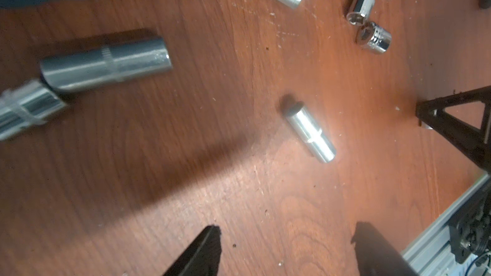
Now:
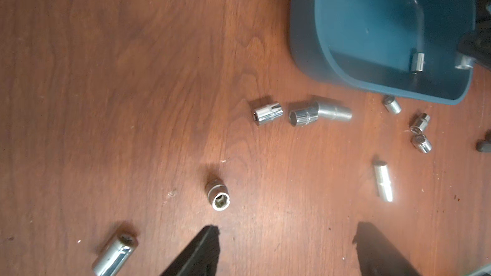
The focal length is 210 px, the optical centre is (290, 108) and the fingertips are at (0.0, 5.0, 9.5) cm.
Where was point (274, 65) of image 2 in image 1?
out of view
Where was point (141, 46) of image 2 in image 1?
out of view
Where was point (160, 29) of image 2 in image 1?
out of view
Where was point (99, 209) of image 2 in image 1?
out of view
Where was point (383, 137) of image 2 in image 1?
[293, 59]
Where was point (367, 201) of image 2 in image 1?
[295, 173]
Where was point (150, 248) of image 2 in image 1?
out of view
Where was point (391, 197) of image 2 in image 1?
[330, 153]
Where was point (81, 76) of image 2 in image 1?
out of view
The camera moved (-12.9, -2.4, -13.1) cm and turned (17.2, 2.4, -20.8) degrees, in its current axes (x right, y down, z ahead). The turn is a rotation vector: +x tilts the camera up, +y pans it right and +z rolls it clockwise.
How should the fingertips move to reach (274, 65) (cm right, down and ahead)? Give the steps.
In image 1: out of view, so can't triangulate
Depth ≈ 21.0 cm
Right of the camera ≈ -1.6 cm
Down from the camera ≈ -4.0 cm
From the fingertips = (right, down, depth) - fingertips = (-1.6, -4.0, 21.0) - (0.0, 5.0, 9.5) = (-1.6, -9.0, 11.5) cm
Between the fingers? no
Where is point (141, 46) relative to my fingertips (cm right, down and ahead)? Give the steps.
In image 1: out of view, so can't triangulate
Depth ≈ 15.8 cm
Right of the camera ≈ -11.3 cm
Down from the camera ≈ -4.4 cm
From the fingertips = (right, down, depth) - fingertips = (-11.3, -4.4, 15.8) - (0.0, 5.0, 9.5) = (-11.3, -9.4, 6.3) cm
Between the fingers? no
